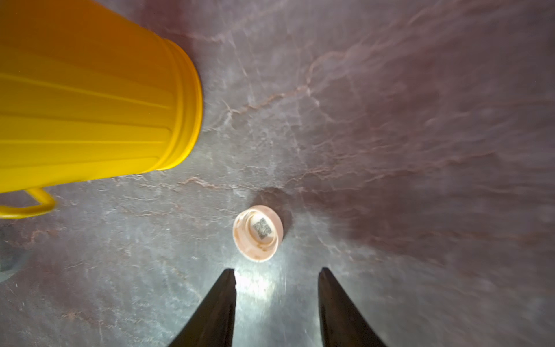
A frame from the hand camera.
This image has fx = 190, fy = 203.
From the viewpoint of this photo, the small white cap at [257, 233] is 136 mm away.
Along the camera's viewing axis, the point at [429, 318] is 103 mm out.
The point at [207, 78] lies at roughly 140 mm from the camera.
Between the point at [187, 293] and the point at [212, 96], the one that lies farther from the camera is the point at [187, 293].
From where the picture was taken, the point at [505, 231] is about 88 mm away.
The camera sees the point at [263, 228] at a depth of 134 mm.
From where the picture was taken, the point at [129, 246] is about 191 mm away.
